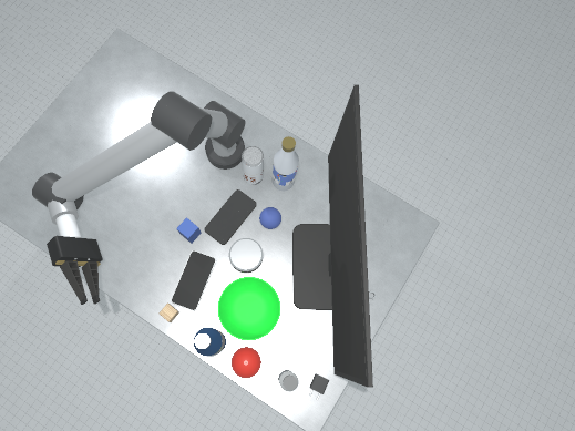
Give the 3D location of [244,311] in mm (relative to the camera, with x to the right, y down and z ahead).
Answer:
(-108, 238, 1103)

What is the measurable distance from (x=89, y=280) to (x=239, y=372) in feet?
1.329

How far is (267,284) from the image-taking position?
3.589 feet

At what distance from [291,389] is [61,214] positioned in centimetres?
67.1

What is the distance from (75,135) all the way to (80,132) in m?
0.015

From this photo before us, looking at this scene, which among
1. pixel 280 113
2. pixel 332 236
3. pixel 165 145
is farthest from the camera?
pixel 280 113

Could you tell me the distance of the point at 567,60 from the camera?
2153 millimetres

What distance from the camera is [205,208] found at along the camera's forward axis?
1.175 metres

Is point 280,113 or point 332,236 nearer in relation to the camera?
point 332,236

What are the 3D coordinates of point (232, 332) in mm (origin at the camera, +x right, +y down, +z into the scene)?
(-133, 280, 1060)

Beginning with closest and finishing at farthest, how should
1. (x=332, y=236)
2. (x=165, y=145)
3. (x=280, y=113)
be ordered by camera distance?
(x=165, y=145) < (x=332, y=236) < (x=280, y=113)

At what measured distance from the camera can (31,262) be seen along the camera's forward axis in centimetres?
174.1

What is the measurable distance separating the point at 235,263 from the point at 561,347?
1.427 m

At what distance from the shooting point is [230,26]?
209.7 centimetres

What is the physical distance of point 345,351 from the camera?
855 mm

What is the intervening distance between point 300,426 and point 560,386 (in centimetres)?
123.4

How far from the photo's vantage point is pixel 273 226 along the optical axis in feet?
3.712

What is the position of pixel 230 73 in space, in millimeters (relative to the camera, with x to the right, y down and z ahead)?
(-255, -633, 2028)

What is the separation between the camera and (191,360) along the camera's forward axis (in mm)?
1677

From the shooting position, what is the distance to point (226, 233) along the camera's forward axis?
1.152m

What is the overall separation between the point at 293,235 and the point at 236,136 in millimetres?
286
